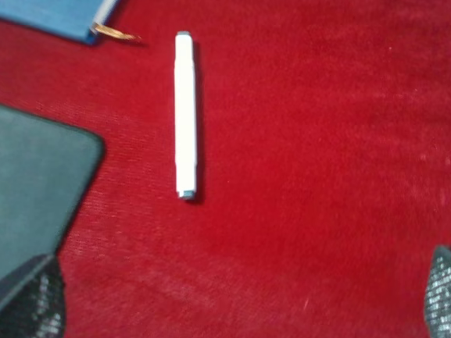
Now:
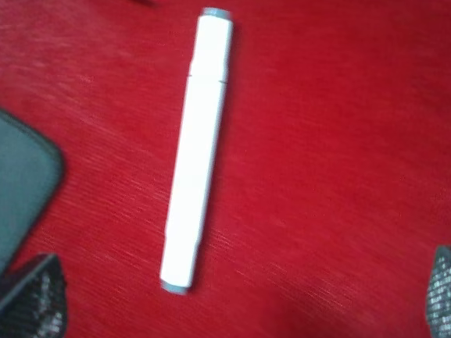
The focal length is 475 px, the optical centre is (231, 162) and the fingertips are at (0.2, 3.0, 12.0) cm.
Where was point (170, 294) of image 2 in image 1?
[185, 209]
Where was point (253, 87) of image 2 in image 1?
[214, 71]
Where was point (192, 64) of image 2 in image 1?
[175, 61]
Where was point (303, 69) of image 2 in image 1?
[241, 54]
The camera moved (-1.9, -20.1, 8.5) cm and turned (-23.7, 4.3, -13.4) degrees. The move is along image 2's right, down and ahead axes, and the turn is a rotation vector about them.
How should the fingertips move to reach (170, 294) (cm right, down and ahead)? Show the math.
In image 1: (185, 209)
Lens distortion: small
Without the rotation = (185, 209) rotated by (23.7, -4.3, 13.4) degrees = (159, -9)
Disparity in y = -9 - 294 = -303 px
Pixels from centre = -9 - 162 = -171 px
Depth = (focal length × move down - pixels from centre × move ahead) / disparity = (475 × (-20.1) - (-171) × 8.5) / (-303) = (-9547.5 - (-1453.5)) / (-303) = -8094 / (-303) = 26.7 cm
Right of the camera = (x - centre x) × depth / focal length = (170 - 231) × 26.7 / 475 = -3.4 cm
Down from the camera = (y - centre y) × depth / focal length = (294 - 162) × 26.7 / 475 = 7.4 cm
From the fingertips = (right, down, depth) - fingertips = (-3.4, 7.4, 26.7) - (0.2, 3.0, 12.0) = (-3.6, 4.4, 14.7) cm
Would the fingertips close on that exact spot? no
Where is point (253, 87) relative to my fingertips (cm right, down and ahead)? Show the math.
In image 1: (214, 71)
Lens distortion: small
Without the rotation = (214, 71) rotated by (23.7, -4.3, 13.4) degrees = (223, -171)
Disparity in y = -171 - 87 = -258 px
Pixels from centre = -171 - 162 = -333 px
Depth = (focal length × move down - pixels from centre × move ahead) / disparity = (475 × (-20.1) - (-333) × 8.5) / (-258) = (-9547.5 - (-2830.5)) / (-258) = -6717 / (-258) = 26.0 cm
Right of the camera = (x - centre x) × depth / focal length = (253 - 231) × 26.0 / 475 = 1.2 cm
Down from the camera = (y - centre y) × depth / focal length = (87 - 162) × 26.0 / 475 = -4.1 cm
From the fingertips = (right, down, depth) - fingertips = (1.2, -4.1, 26.0) - (0.2, 3.0, 12.0) = (1.0, -7.1, 14.0) cm
Would the fingertips close on that exact spot? no
